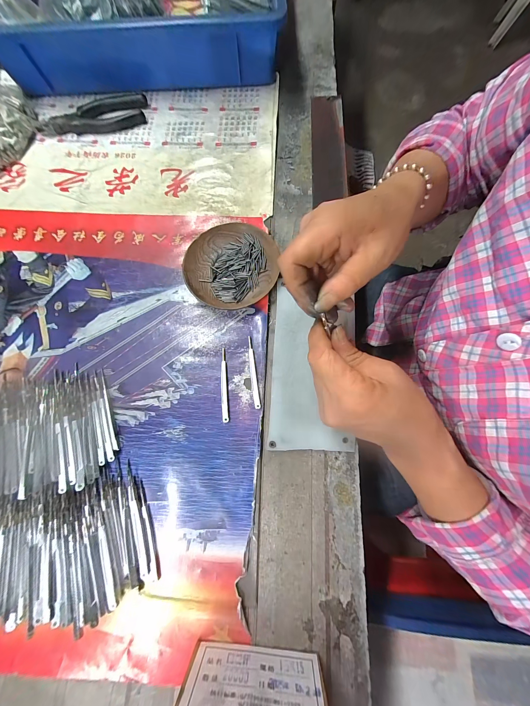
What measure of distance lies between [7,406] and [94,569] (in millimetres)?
193

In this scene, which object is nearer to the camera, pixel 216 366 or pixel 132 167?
pixel 216 366

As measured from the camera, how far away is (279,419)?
263 millimetres

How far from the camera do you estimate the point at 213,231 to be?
1.026 feet

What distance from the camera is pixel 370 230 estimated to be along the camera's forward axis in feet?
0.551

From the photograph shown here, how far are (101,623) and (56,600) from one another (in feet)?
0.156

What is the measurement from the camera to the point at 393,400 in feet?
0.554

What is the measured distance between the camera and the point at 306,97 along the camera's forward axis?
1.238 feet

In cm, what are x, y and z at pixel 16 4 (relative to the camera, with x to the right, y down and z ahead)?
(-34.6, -48.6, 33.4)

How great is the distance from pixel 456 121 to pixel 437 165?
0.058 m

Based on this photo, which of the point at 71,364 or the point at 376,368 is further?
the point at 71,364

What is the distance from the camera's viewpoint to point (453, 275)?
0.238 metres

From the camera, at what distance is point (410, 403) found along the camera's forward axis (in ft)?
0.565

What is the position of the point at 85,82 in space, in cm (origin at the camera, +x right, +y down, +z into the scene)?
(-29.6, -44.8, 39.6)

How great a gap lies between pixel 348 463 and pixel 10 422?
363 millimetres

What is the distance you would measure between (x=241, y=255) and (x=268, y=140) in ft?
0.667

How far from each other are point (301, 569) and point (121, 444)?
22.8 cm

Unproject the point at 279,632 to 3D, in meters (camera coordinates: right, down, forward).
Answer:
(0.013, 0.264, 0.226)

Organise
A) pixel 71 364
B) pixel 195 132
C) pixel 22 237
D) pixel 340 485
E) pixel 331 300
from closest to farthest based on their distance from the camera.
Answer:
pixel 331 300 → pixel 340 485 → pixel 71 364 → pixel 22 237 → pixel 195 132

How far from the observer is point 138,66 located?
386 millimetres

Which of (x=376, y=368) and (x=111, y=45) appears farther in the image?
(x=111, y=45)

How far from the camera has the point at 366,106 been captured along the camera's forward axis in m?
1.193

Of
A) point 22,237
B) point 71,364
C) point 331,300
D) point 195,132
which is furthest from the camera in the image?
point 195,132
